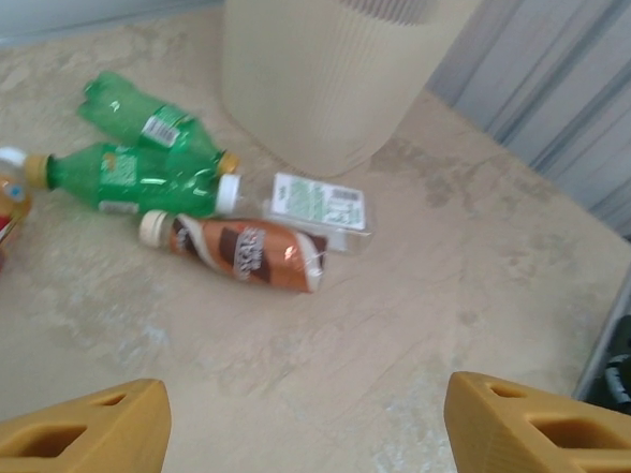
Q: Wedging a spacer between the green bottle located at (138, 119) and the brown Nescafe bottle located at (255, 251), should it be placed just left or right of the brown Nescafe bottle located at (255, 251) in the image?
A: left
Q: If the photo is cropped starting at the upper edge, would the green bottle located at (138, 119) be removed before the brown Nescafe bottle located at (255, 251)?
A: yes
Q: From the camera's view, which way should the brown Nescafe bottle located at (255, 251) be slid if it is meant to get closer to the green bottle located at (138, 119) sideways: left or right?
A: left
